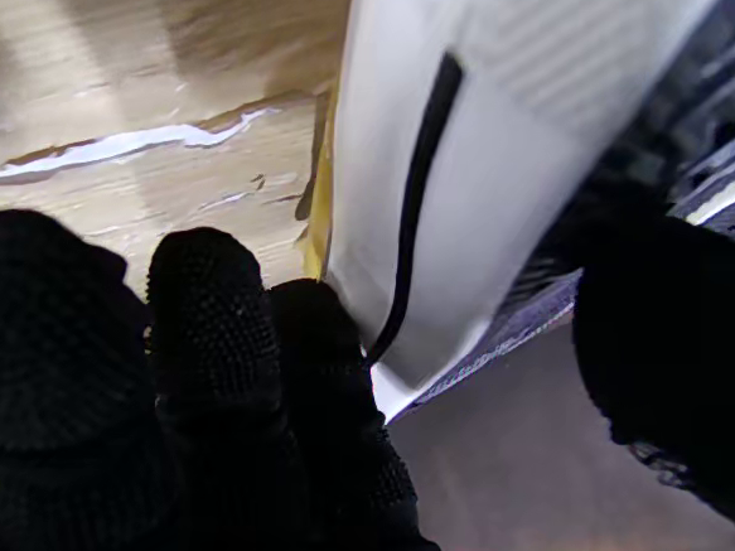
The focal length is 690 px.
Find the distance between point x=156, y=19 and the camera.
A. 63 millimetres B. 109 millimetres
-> B
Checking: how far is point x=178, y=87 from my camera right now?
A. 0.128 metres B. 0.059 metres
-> A
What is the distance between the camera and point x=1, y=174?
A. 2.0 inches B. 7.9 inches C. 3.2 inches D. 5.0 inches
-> D
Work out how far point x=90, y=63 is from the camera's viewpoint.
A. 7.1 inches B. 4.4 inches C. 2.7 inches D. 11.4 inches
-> B
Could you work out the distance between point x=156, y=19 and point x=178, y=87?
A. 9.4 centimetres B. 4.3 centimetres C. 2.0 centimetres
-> C
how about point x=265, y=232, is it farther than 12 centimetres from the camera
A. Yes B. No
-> A
